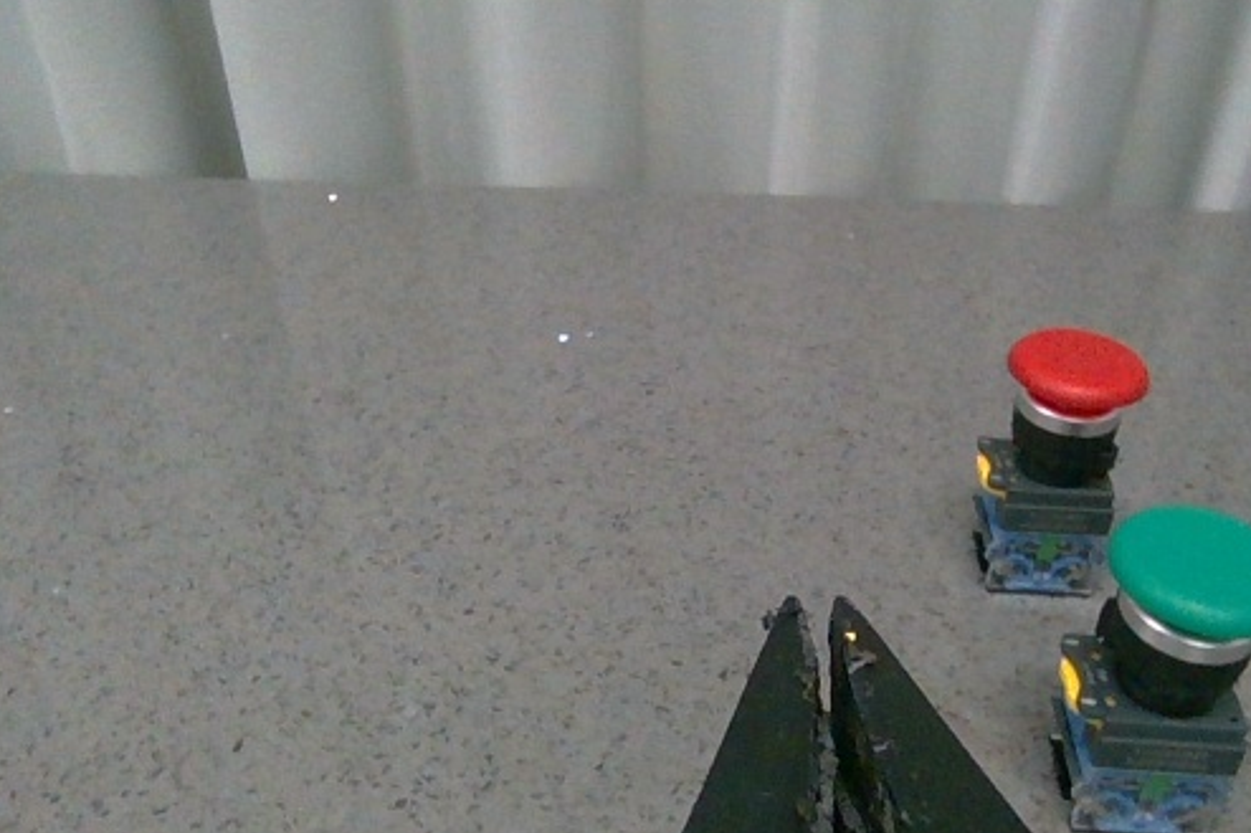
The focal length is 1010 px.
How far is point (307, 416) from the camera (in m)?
0.395
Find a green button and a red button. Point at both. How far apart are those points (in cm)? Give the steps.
Green button: pixel (1204, 570), depth: about 20.3 cm
Red button: pixel (1080, 373), depth: about 27.8 cm
Offset across the image: about 4.2 cm
Depth offset = 27.8 - 20.3 = 7.5 cm
Straight-line distance = sqrt(offset across the image^2 + depth offset^2) = sqrt(4.2^2 + 7.5^2) = 8.6 cm
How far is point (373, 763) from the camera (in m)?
0.253
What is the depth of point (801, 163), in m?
0.602
